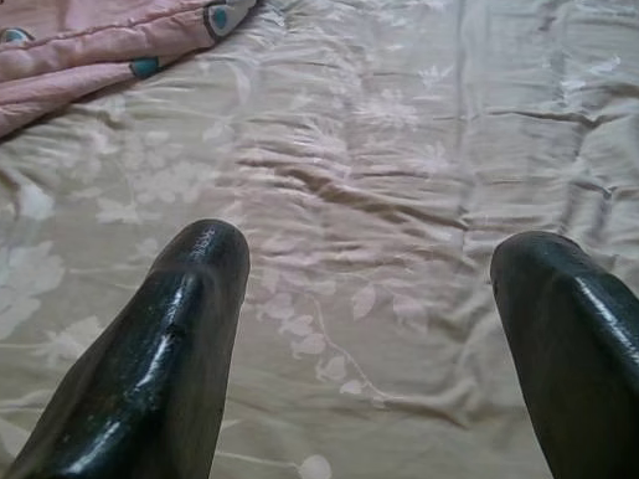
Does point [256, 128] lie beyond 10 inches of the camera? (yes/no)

Yes.

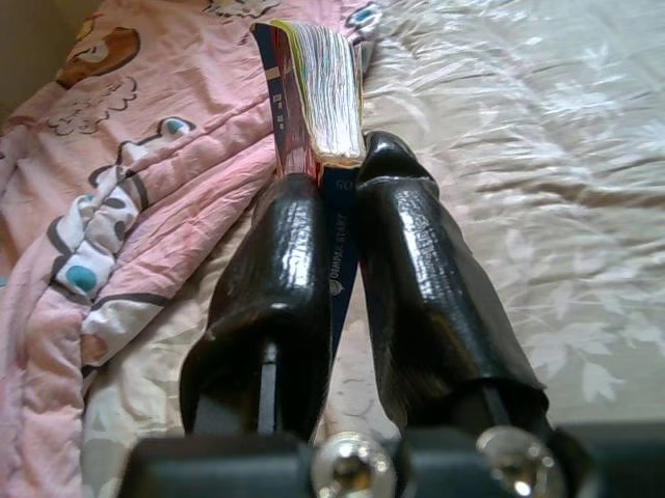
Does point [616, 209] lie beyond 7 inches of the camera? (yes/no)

Yes.

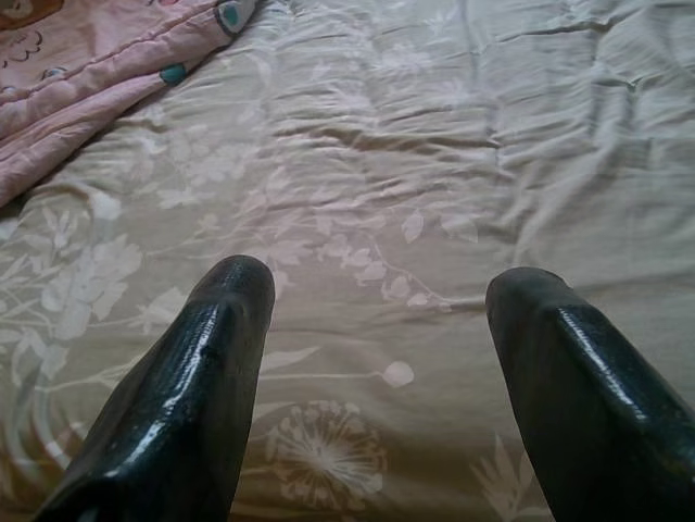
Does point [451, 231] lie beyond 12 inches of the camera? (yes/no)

Yes.

